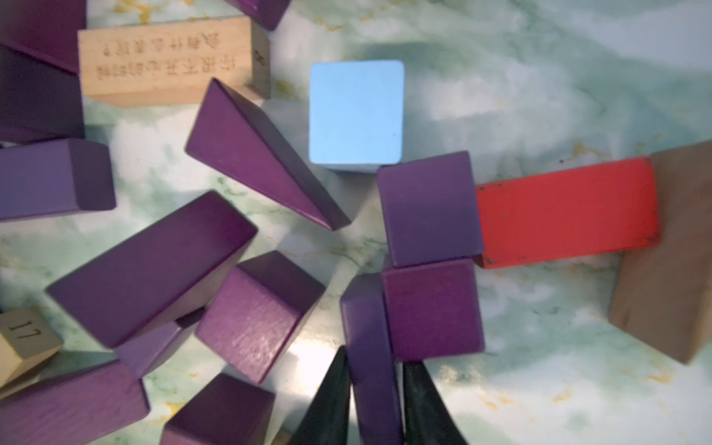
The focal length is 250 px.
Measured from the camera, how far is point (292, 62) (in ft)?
0.363

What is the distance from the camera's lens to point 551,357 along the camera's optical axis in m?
0.107

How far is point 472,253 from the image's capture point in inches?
3.15

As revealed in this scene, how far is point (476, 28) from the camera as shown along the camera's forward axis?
0.344 feet

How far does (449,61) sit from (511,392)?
137 mm

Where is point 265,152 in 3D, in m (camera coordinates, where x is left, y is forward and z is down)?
(0.035, 0.084, -0.021)

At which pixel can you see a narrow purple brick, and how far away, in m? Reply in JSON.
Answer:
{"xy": [369, 319], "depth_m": 0.079}

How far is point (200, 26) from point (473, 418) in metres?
0.192

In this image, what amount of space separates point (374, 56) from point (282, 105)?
0.148 feet

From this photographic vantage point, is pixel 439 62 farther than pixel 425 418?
Yes

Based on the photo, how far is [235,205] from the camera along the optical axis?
11.5 centimetres

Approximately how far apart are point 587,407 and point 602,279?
0.052 m

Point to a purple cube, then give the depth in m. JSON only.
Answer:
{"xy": [432, 307], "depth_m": 0.080}

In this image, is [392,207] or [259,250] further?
[259,250]

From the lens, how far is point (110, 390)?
0.115 metres

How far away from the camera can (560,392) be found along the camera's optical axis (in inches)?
4.23

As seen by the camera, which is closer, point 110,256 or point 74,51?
point 110,256

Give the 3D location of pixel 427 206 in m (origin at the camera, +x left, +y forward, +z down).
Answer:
(-0.019, 0.081, -0.003)

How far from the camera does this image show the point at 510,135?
0.105m
